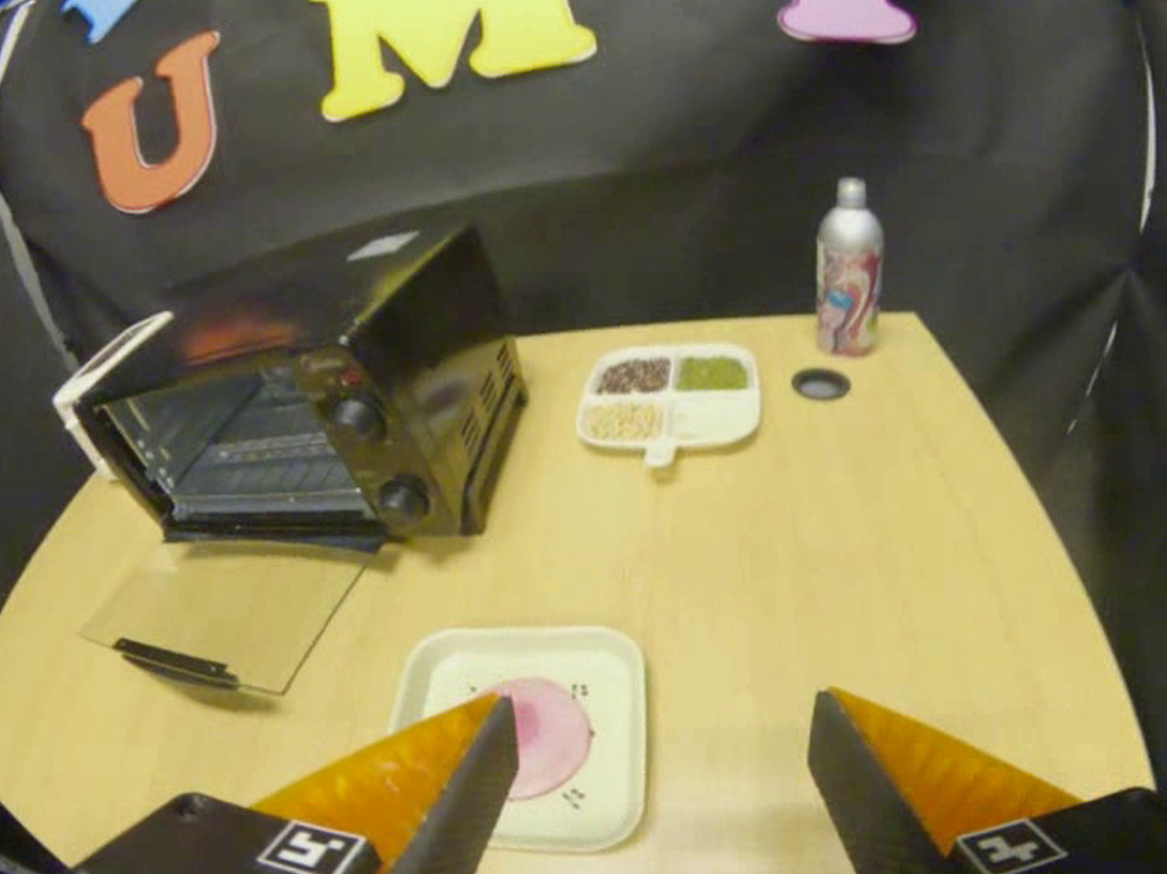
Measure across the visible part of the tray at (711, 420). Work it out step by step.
Actual size ≈ 15.4 cm
Opposite edges: (579, 409), (759, 401)
Size in the image = √((759 − 579)² + (409 − 401)²) = 180 px
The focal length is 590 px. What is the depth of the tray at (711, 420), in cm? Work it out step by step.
Distance from the camera = focal length × actual size ÷ size in the image = 590 × 15.4 ÷ 180 = 50.5 cm
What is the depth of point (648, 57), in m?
0.484
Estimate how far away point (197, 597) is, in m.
0.401
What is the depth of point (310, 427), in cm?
49.5
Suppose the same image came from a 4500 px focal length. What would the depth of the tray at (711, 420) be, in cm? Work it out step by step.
Distance from the camera = focal length × actual size ÷ size in the image = 4500 × 15.4 ÷ 180 = 385.0 cm
